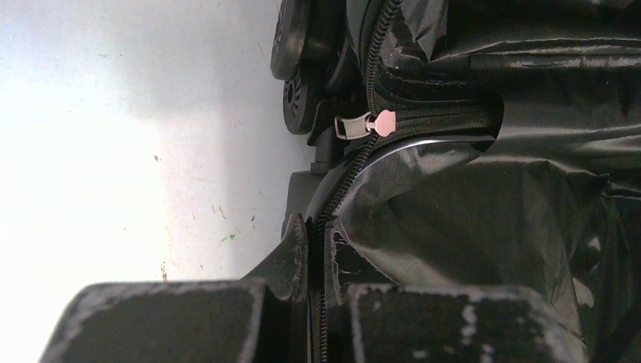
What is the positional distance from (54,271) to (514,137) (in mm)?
275

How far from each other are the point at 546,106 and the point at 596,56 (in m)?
0.046

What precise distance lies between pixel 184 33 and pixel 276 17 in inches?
2.55

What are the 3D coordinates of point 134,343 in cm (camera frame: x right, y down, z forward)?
(-1.8, 1.5, 3.0)

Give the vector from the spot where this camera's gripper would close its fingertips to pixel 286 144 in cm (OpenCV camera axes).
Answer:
(-2.4, -4.5, 8.1)

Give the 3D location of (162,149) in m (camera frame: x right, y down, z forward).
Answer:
(-0.100, -0.021, 0.204)

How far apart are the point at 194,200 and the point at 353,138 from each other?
122 mm

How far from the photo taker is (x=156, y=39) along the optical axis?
0.200m

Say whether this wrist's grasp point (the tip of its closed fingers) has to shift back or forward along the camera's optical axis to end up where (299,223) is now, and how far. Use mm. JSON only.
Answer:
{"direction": "back", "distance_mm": 21}

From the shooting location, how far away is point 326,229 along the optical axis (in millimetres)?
120

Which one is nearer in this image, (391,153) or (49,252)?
(391,153)

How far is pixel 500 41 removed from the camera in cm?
17.1

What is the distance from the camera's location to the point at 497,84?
0.174 m

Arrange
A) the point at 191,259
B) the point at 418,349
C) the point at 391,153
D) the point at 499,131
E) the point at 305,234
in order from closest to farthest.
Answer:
the point at 418,349 → the point at 305,234 → the point at 391,153 → the point at 499,131 → the point at 191,259

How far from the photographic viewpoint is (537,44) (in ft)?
0.591

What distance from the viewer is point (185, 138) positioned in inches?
8.19

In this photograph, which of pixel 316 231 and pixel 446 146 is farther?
pixel 446 146

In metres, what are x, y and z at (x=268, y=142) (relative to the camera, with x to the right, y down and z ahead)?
(-0.037, -0.028, 0.227)

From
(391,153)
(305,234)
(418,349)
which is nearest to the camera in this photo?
(418,349)

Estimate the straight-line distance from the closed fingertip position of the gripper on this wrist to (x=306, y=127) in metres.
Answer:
0.053

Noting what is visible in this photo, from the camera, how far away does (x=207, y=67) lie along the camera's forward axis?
0.211 metres

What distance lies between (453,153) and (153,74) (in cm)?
18.3

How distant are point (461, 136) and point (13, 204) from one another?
0.805ft

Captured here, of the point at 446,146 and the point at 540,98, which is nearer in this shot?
the point at 446,146

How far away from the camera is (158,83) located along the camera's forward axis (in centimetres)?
20.1

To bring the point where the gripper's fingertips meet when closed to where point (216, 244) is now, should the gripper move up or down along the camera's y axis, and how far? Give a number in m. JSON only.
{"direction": "down", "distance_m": 0.024}

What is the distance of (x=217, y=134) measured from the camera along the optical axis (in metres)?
0.215
